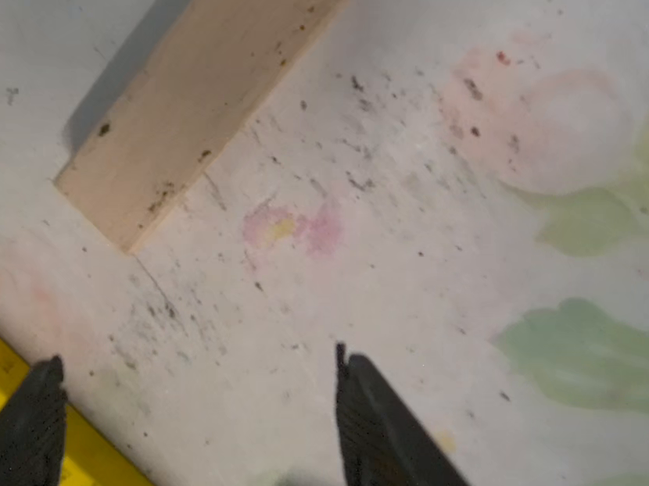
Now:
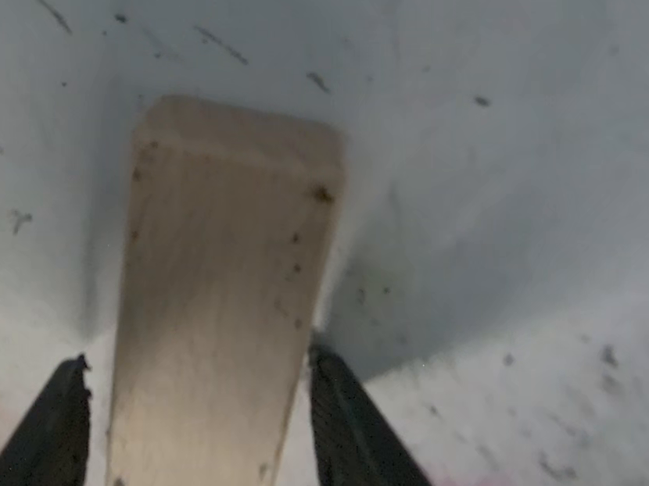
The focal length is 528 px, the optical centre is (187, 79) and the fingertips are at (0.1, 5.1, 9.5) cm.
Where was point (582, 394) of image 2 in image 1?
[353, 118]
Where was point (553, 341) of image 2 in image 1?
[321, 83]
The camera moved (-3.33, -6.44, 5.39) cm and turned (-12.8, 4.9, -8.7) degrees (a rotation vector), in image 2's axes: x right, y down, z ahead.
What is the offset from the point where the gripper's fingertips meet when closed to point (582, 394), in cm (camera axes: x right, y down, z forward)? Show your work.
Match in image 1: (353, 118)
Lens distortion: small
Corrected for the turn = (353, 118) rotated by (12.8, -4.9, 8.7) degrees = (306, 21)
Parallax in y = 21 − 394 = -373 px
Pixels from centre = 21 − 79 = -58 px
Depth = (focal length × move down − pixels from centre × move ahead) / parallax = (528 × (-6.44) − (-58) × 5.39) / (-373) = (-3400.32 − (-312.62)) / (-373) = -3087.7 / (-373) = 8.3 cm
Right of the camera ≈ 6.2 cm
Down from the camera ≈ 4.6 cm
Offset = (right, down, depth) − fingertips = (6.2, 4.6, 8.3) − (0.1, 5.1, 9.5) = (6.1, -0.5, -1.2) cm
Would closing now pinch that exact spot? no
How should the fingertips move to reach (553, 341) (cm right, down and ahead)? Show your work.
Match in image 1: (321, 83)
Lens distortion: small
Corrected for the turn = (321, 83) rotated by (12.8, -4.9, 8.7) degrees = (283, -18)
Parallax in y = -18 − 341 = -359 px
Pixels from centre = -18 − 79 = -97 px
Depth = (focal length × move down − pixels from centre × move ahead) / parallax = (528 × (-6.44) − (-97) × 5.39) / (-359) = (-3400.32 − (-522.83)) / (-359) = -2877.49 / (-359) = 8.0 cm
Right of the camera ≈ 5.6 cm
Down from the camera ≈ 3.7 cm
Offset = (right, down, depth) − fingertips = (5.6, 3.7, 8.0) − (0.1, 5.1, 9.5) = (5.5, -1.4, -1.5) cm
Would closing now pinch that exact spot? no
